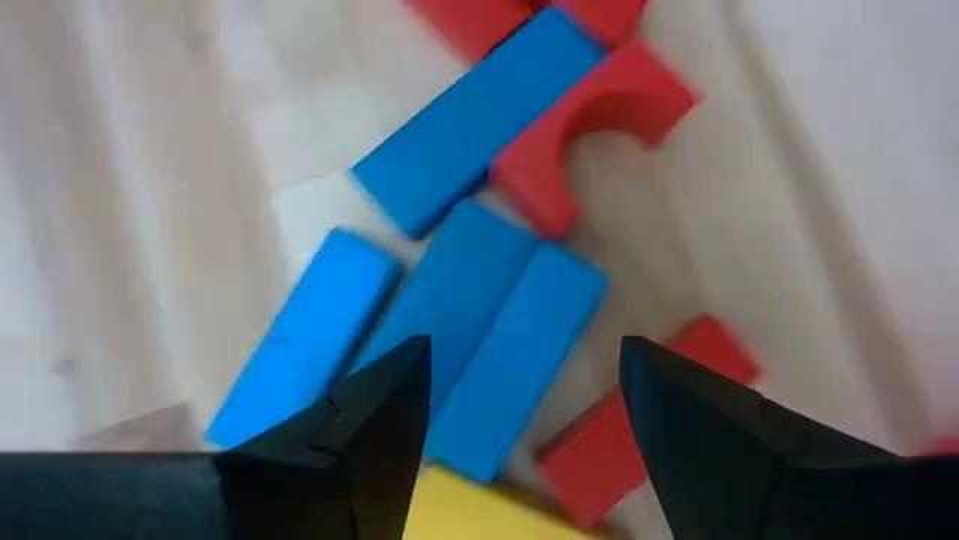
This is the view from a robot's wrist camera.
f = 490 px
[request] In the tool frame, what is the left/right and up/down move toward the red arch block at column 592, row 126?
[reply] right: 2.7 cm, up: 4.6 cm
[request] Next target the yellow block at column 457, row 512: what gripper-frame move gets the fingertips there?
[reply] left: 1.8 cm, down: 5.9 cm, forward: 1.3 cm
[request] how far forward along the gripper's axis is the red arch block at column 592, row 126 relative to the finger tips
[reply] around 7.6 cm
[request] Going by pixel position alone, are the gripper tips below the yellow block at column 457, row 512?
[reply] no
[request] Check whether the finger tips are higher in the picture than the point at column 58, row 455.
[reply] yes
